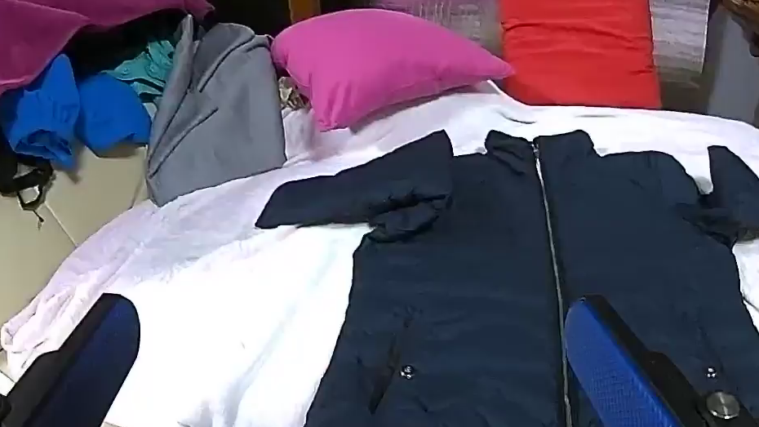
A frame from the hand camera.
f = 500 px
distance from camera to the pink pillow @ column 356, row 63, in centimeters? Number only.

85.1

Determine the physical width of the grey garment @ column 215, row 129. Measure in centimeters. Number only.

23.2

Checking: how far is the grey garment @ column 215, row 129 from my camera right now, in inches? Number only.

35.0

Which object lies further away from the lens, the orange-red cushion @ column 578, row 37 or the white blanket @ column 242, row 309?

orange-red cushion

